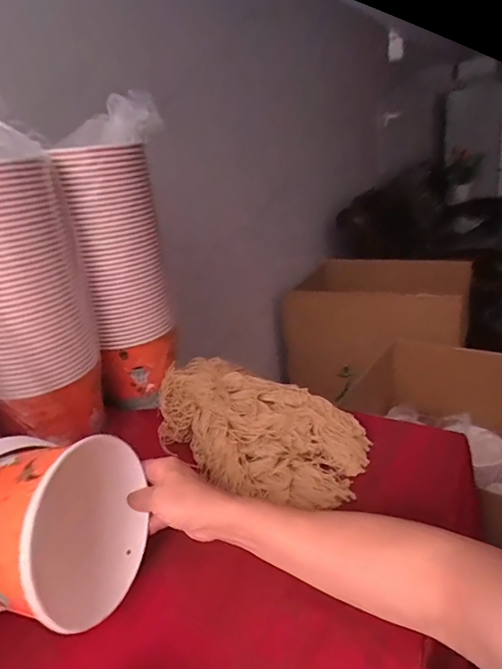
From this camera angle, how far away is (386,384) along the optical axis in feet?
4.251

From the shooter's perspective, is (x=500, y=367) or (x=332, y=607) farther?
(x=500, y=367)

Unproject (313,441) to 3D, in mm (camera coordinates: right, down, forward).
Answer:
(87, 147, 614)

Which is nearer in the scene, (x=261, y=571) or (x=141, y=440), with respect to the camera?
(x=261, y=571)

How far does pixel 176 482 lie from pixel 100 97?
67.2cm

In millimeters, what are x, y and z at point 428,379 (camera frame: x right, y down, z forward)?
(506, 128, 1272)

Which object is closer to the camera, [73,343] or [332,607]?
[332,607]

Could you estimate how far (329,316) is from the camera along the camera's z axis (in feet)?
5.729

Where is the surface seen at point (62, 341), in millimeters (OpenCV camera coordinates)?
(-258, 10, 612)

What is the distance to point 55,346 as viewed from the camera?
607 millimetres

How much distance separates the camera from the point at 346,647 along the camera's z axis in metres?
0.380

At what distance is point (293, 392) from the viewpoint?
652 millimetres

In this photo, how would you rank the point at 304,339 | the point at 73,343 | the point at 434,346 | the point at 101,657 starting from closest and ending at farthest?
1. the point at 101,657
2. the point at 73,343
3. the point at 434,346
4. the point at 304,339

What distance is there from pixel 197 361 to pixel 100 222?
0.273 m

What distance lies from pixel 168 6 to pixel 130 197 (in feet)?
0.837

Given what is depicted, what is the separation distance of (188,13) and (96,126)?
22.6 centimetres

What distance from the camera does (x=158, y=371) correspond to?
769 millimetres

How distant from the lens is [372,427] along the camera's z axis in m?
0.666

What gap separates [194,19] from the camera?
58.6cm

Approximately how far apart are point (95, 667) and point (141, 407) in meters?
0.435

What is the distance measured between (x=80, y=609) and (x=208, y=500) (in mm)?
177

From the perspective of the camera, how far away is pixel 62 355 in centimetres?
61.5

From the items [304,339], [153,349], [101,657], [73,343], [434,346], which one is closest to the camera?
[101,657]
